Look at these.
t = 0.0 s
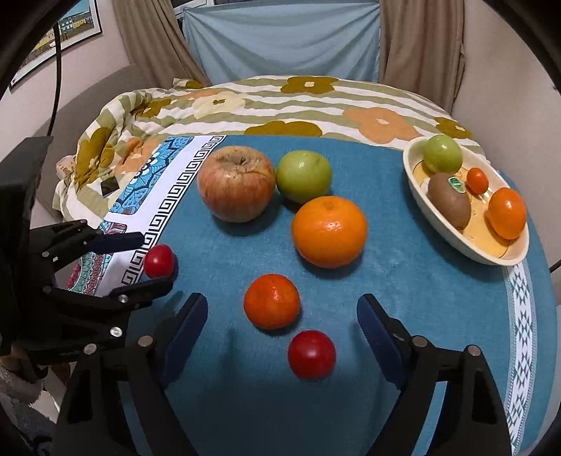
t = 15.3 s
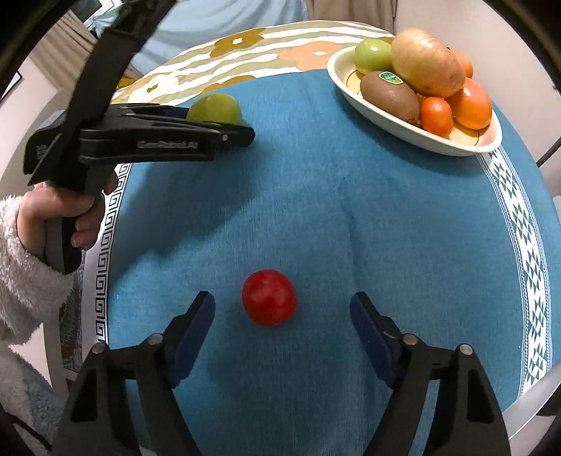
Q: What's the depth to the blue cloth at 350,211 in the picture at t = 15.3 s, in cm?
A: 14.5
